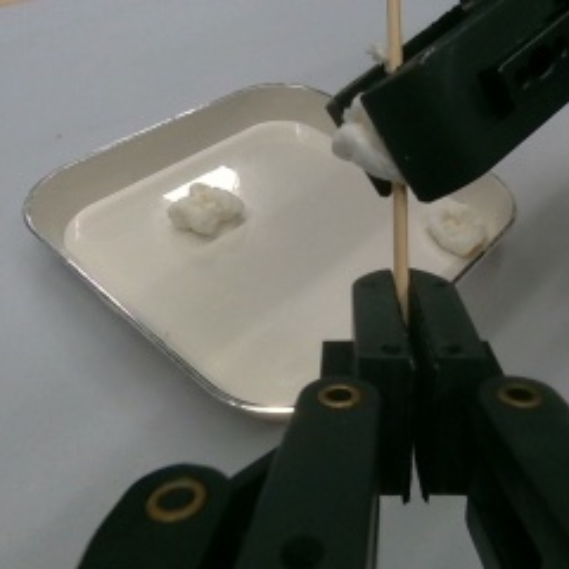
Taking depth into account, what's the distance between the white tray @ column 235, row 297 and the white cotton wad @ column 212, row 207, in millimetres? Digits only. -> 40
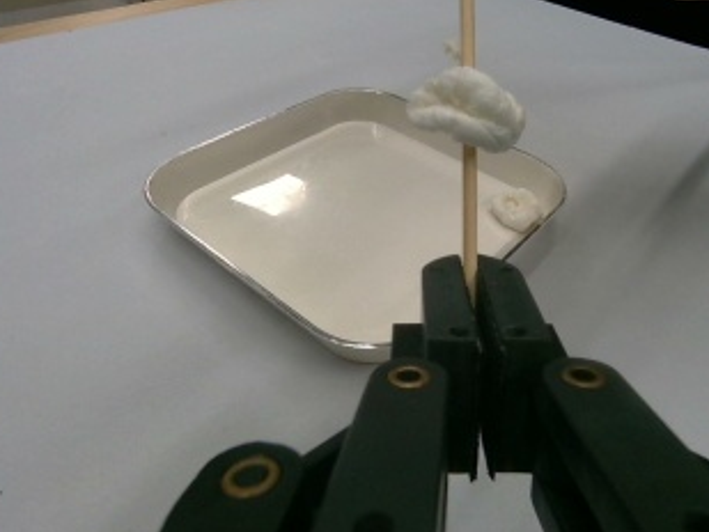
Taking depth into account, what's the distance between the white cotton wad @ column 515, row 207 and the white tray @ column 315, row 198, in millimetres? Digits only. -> 96
